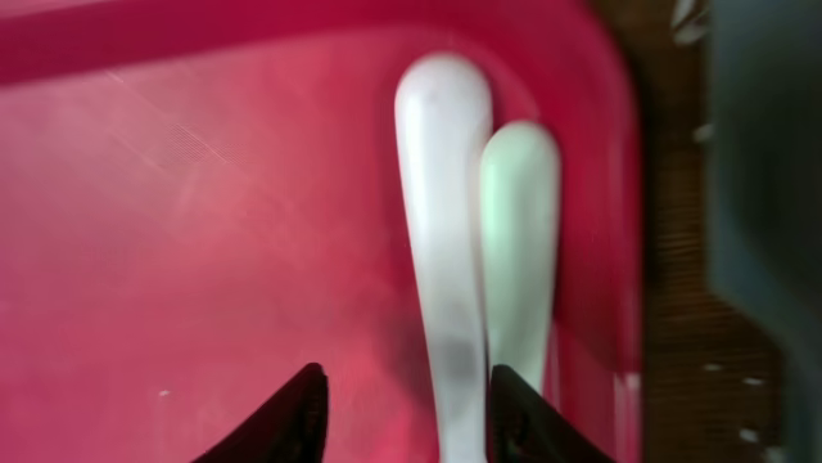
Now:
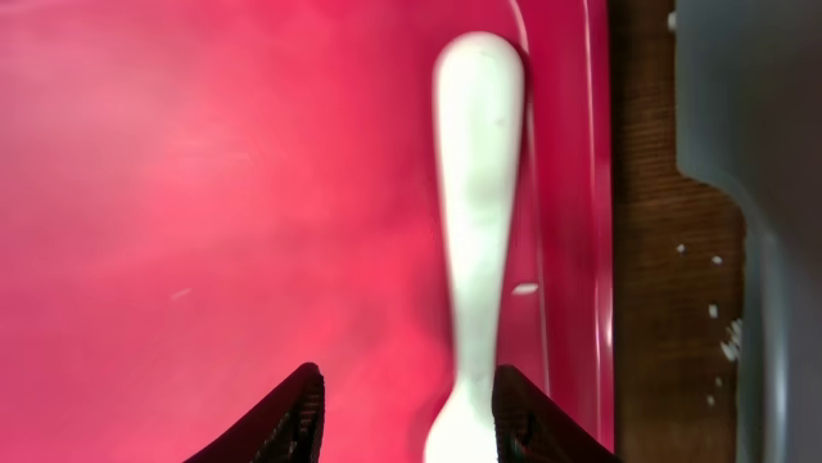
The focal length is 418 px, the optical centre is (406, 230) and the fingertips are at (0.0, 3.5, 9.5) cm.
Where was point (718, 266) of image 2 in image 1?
[751, 388]
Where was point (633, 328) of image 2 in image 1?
[659, 445]
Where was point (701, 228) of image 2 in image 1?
[733, 346]
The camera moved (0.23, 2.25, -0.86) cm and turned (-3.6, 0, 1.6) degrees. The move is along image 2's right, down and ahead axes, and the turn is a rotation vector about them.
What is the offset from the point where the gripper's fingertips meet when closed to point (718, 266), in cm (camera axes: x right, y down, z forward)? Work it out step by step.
In image 1: (751, 388)
Lens distortion: small
With the camera's turn undone = (751, 388) rotated by (3.6, 0, -1.6) degrees = (748, 349)
Parallax in y = 349 - 266 = 83 px
Pixels from centre = 349 - 230 = 119 px
Depth = (focal length * move down - pixels from centre * move ahead) / parallax = (418 * 2.25 - 119 * (-0.86)) / 83 = (940.5 - (-102.34)) / 83 = 1042.84 / 83 = 12.6 cm
Right of the camera = (x - centre x) * depth / focal length = (718 - 406) * 12.6 / 418 = 9.4 cm
Down from the camera = (y - centre y) * depth / focal length = (266 - 230) * 12.6 / 418 = 1.1 cm
From the fingertips = (right, down, depth) - fingertips = (9.4, 1.1, 12.6) - (0.0, 3.5, 9.5) = (9.4, -2.4, 3.1) cm
Between the fingers? no
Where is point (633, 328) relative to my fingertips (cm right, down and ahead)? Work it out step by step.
In image 1: (659, 445)
Lens distortion: small
With the camera's turn undone = (659, 445) rotated by (3.6, 0, -1.6) degrees = (657, 406)
Parallax in y = 406 - 328 = 78 px
Pixels from centre = 406 - 230 = 176 px
Depth = (focal length * move down - pixels from centre * move ahead) / parallax = (418 * 2.25 - 176 * (-0.86)) / 78 = (940.5 - (-151.36)) / 78 = 1091.86 / 78 = 14.0 cm
Right of the camera = (x - centre x) * depth / focal length = (633 - 406) * 14.0 / 418 = 7.6 cm
Down from the camera = (y - centre y) * depth / focal length = (328 - 230) * 14.0 / 418 = 3.3 cm
From the fingertips = (right, down, depth) - fingertips = (7.6, 3.3, 14.0) - (0.0, 3.5, 9.5) = (7.6, -0.2, 4.5) cm
Between the fingers? no
